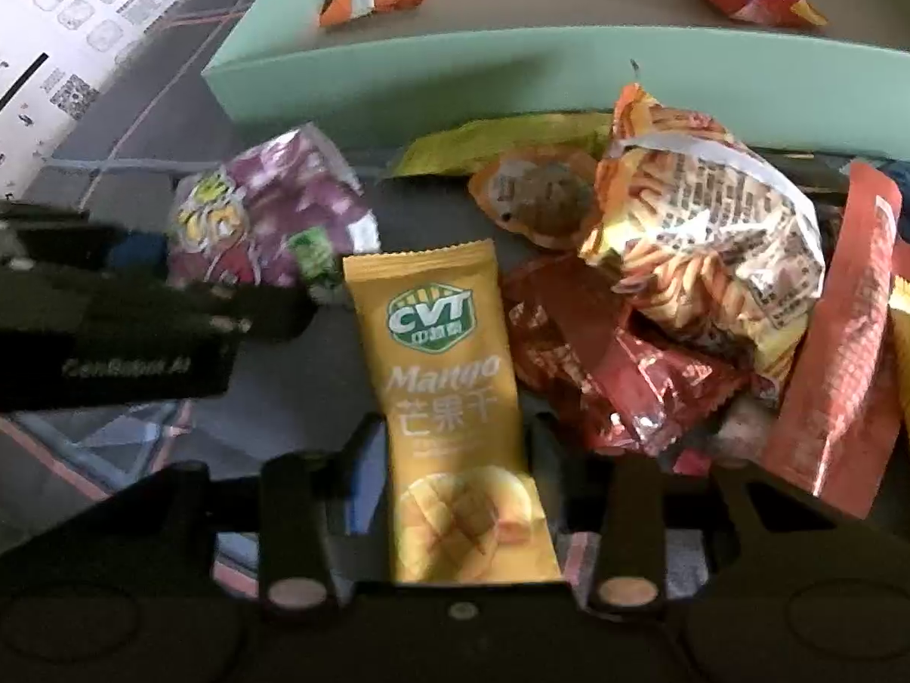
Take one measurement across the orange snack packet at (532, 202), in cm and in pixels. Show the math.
True size ~ 3.5 cm
Opposite edges: (532, 147), (532, 242)
Apparent size = 242 - 147 = 95 px
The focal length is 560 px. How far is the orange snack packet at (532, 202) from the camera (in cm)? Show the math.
Distance = focal length * true size / apparent size = 560 * 3.5 / 95 = 20.6 cm
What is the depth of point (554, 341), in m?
0.162
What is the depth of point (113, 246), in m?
0.188
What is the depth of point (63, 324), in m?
0.101
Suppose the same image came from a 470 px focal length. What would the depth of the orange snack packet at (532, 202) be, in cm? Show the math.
Distance = focal length * true size / apparent size = 470 * 3.5 / 95 = 17.3 cm
